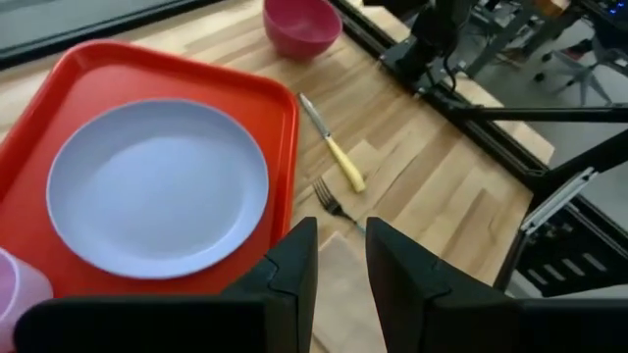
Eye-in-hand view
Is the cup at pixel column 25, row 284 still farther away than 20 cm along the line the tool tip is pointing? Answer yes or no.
No
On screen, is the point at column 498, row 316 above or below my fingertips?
Below
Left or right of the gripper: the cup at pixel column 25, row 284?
Left
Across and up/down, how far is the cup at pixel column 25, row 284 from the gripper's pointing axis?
Left 26.5 cm, down 12.5 cm
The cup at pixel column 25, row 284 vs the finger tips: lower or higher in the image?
Lower
